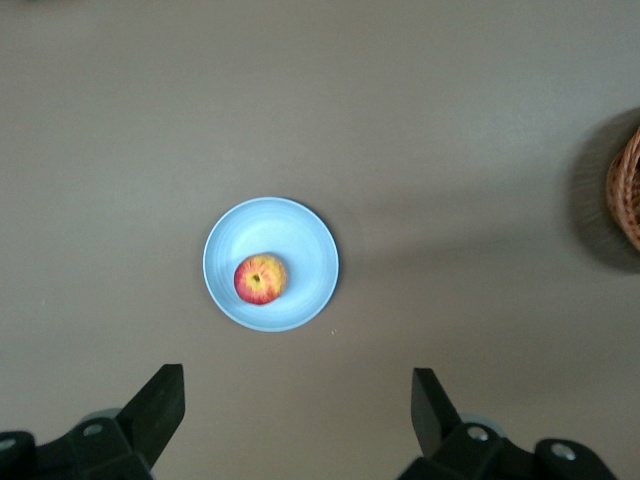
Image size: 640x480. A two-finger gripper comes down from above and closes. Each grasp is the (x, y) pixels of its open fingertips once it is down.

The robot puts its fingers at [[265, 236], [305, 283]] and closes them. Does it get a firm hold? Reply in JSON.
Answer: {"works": false, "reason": "slips"}

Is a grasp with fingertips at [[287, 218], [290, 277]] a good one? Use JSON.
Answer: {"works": false, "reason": "finger_hits_object"}

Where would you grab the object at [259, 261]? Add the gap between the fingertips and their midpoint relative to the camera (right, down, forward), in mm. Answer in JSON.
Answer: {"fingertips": [[235, 259], [286, 295]], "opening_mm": 90, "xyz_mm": [-89, 48, 557]}

